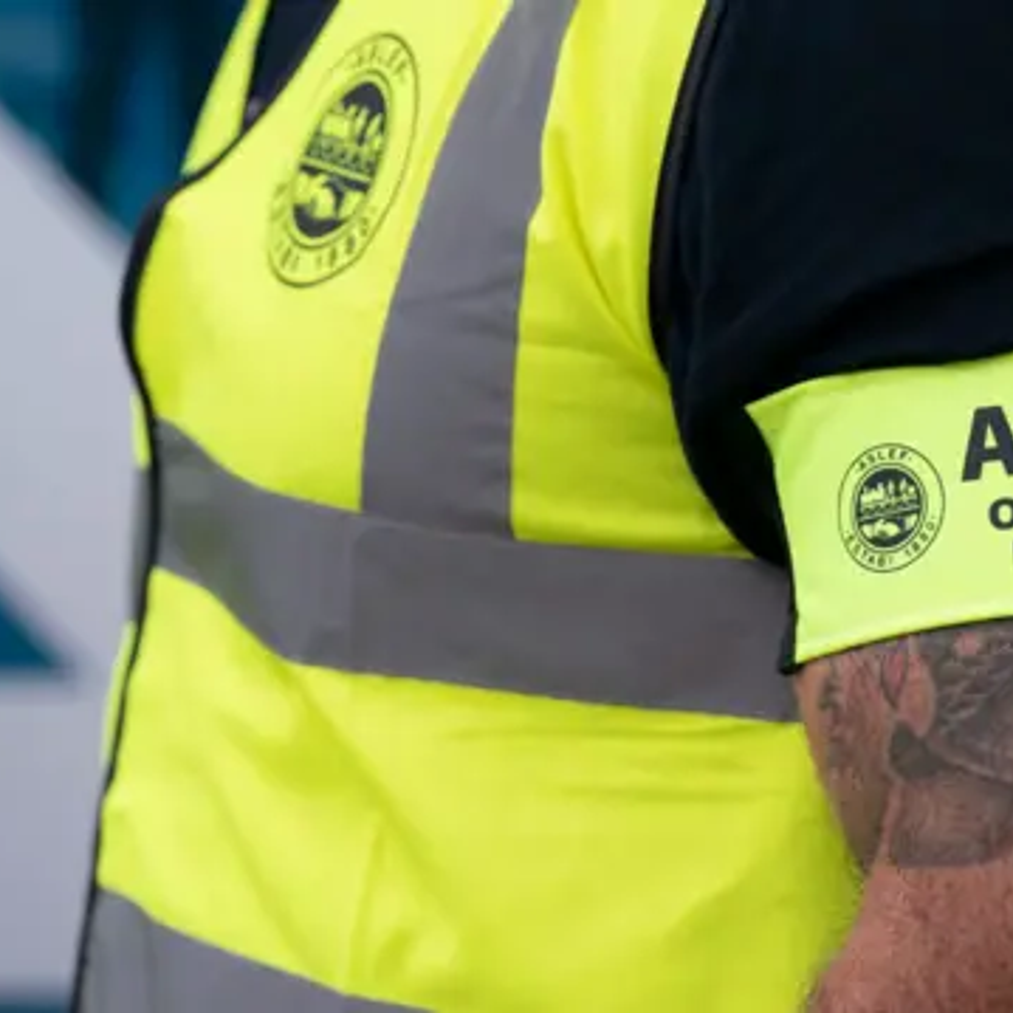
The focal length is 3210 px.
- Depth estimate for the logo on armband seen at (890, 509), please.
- about 79.1 centimetres
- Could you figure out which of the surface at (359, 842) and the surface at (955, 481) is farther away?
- the surface at (359, 842)
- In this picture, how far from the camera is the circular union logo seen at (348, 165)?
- about 97.0 centimetres
